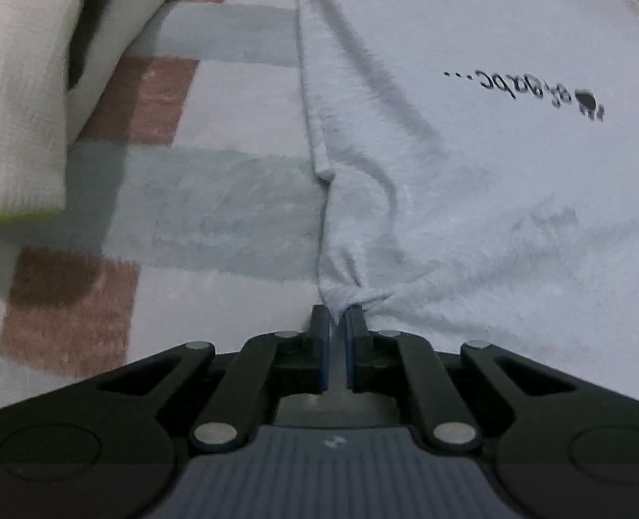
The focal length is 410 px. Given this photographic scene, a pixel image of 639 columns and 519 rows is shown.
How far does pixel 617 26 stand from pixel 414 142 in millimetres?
426

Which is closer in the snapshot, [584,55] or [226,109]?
[226,109]

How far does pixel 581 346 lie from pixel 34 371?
24.9 cm

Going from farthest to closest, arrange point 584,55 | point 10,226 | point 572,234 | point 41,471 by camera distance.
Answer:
point 584,55, point 572,234, point 10,226, point 41,471

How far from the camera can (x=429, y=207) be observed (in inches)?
7.44

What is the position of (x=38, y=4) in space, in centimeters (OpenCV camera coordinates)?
(-8.1, -7.0, 7.8)

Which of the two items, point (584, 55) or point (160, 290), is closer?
point (160, 290)

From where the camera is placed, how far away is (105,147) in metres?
0.177

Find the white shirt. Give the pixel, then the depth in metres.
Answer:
(519, 188), 0.201 metres

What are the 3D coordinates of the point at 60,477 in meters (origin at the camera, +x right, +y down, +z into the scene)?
(-0.039, 0.034, 0.046)

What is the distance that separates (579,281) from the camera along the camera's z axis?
0.601 feet

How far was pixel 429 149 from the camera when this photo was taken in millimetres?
203

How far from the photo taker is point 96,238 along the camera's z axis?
0.527 ft

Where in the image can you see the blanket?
(195, 205)

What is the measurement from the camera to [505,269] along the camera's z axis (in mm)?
179

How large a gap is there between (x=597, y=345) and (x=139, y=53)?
0.302 m

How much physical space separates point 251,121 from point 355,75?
2.80 inches

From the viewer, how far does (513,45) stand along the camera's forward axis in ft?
0.859

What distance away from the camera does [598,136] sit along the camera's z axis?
0.767ft
